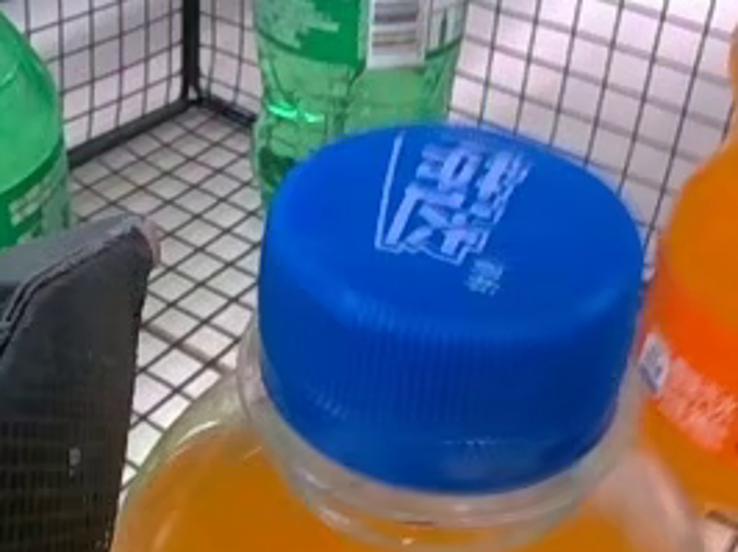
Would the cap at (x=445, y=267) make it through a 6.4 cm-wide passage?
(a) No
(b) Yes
b
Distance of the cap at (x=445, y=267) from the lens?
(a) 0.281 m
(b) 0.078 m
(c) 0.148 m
b
